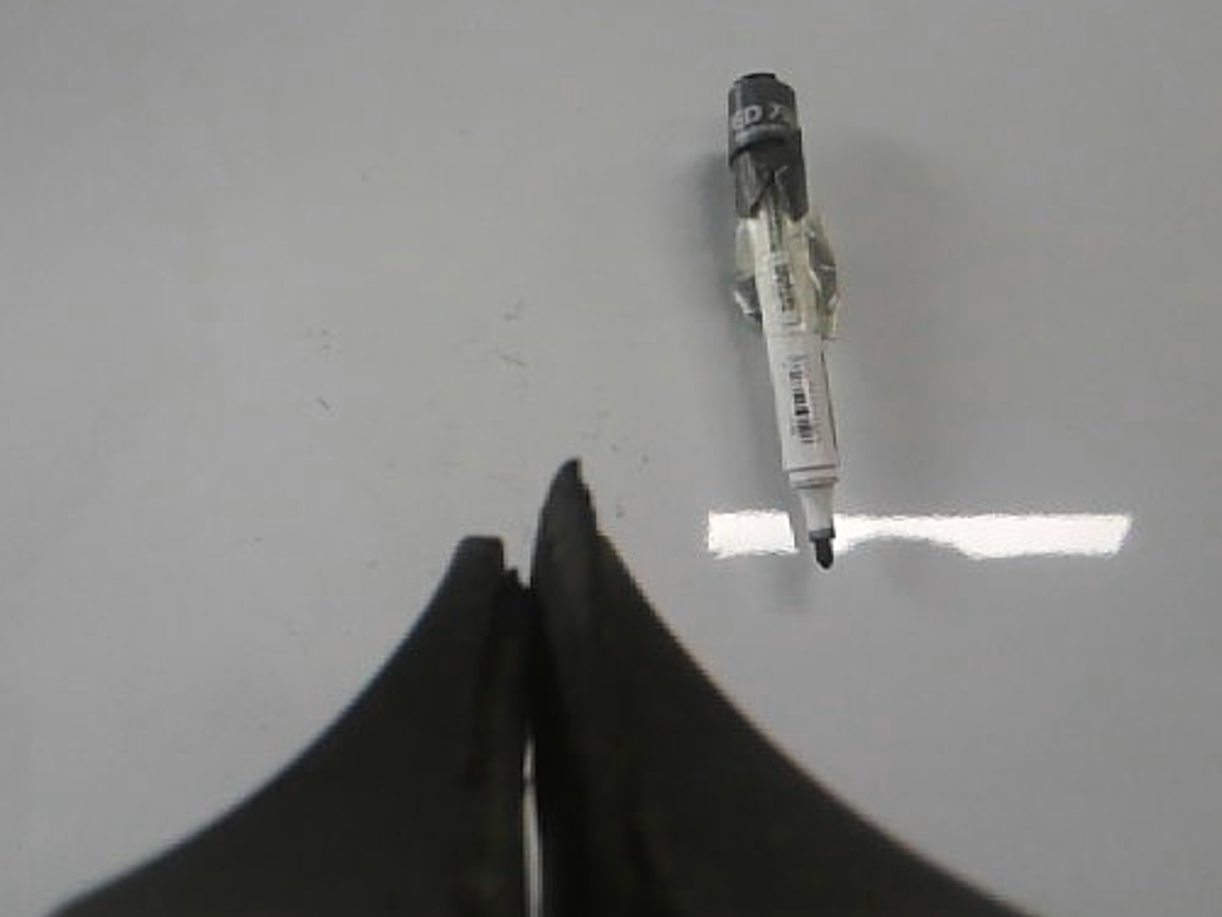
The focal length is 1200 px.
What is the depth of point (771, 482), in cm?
34.1
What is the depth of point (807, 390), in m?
0.323
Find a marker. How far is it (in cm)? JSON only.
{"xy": [785, 260], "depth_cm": 32.9}
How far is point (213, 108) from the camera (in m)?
0.377
